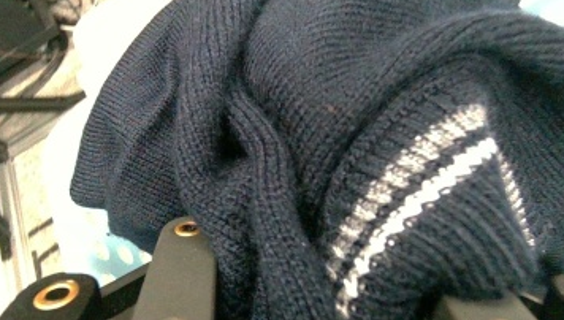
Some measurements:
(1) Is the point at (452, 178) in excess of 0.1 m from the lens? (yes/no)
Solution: No
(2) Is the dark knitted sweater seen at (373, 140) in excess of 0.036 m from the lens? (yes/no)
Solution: Yes
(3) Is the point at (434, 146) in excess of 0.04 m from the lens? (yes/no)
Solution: Yes
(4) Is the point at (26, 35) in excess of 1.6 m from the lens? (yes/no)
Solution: No
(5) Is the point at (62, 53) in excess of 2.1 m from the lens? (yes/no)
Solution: No
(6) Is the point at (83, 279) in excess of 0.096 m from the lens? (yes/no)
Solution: No
